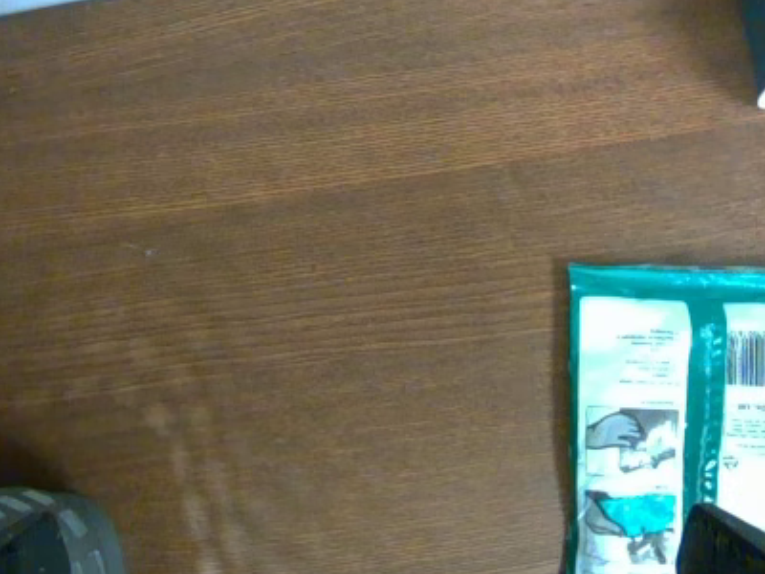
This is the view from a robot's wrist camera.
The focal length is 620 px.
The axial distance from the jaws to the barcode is 23.3 centimetres.
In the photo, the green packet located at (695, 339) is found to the right of the gripper.
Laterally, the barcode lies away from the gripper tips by 21.1 centimetres right.
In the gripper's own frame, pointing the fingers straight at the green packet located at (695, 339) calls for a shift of 17.8 centimetres right and 8.7 centimetres down.
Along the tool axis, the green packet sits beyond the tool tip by 23.7 centimetres.
